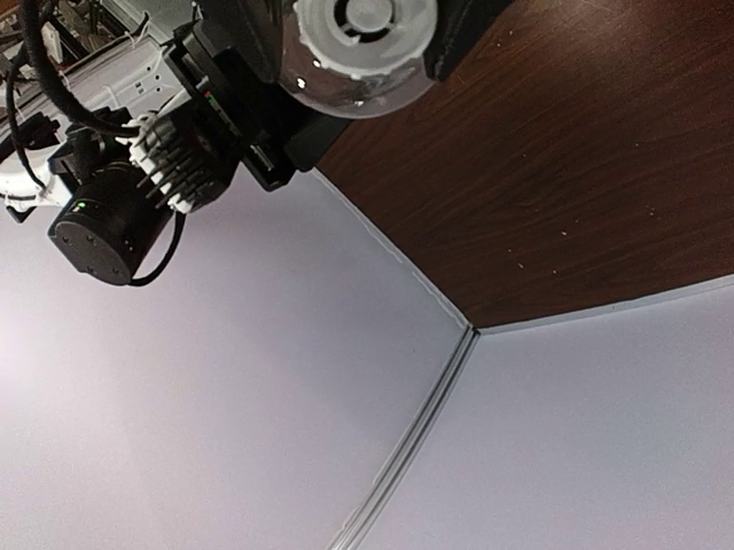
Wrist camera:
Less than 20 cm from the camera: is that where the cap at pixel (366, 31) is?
Yep.
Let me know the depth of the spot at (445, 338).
Approx. 84.5 cm.
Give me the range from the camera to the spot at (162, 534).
Approx. 48.7 cm.
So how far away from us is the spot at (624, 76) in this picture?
Approx. 30.4 cm.
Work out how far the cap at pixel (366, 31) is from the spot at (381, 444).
Approx. 75.9 cm.
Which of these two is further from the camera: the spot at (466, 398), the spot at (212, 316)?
The spot at (466, 398).
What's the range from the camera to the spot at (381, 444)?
Approx. 71.6 cm.
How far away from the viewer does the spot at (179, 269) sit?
Approx. 61.7 cm.
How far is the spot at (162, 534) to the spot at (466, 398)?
Approx. 63.1 cm.
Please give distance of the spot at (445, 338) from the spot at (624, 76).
Approx. 65.7 cm.
